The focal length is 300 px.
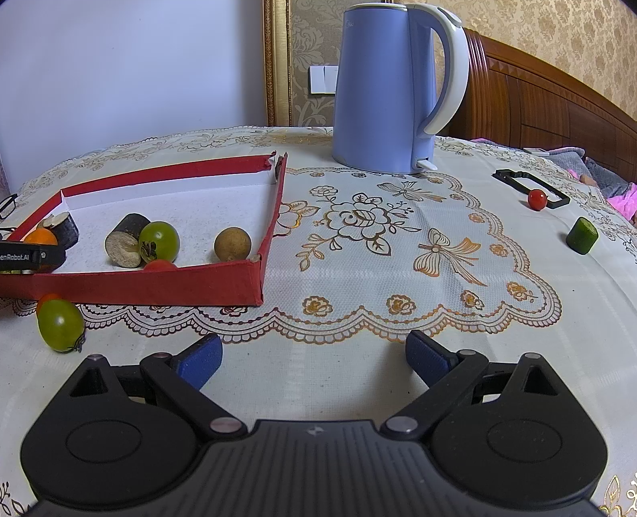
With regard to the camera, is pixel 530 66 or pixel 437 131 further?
pixel 530 66

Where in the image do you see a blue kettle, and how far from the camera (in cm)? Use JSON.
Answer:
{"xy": [384, 86], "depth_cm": 30.5}

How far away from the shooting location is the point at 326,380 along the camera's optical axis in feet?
0.449

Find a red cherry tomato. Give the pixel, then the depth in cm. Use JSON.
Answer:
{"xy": [536, 199], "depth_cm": 29.2}

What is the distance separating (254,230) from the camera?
0.243 m

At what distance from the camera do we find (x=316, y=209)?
27.7 cm

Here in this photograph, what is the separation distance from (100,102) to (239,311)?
1035mm

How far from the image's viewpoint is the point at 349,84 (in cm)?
32.8

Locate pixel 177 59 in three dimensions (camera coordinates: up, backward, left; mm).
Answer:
(624, -707, 436)

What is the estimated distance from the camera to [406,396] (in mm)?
127

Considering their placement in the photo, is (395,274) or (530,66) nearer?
(395,274)

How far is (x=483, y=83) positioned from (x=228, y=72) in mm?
819

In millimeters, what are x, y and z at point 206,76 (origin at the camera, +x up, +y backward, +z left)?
(568, -762, 344)

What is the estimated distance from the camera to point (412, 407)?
61 millimetres

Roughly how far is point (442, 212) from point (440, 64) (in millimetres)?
849

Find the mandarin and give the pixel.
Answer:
(41, 238)

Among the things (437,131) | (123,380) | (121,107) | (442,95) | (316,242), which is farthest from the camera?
(121,107)

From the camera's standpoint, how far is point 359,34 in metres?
0.284

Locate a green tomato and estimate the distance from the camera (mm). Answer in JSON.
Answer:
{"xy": [60, 324], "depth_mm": 127}

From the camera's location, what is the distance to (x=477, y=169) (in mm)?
406

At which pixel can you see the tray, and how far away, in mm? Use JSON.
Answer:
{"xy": [129, 284], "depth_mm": 157}

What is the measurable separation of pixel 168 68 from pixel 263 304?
934 millimetres
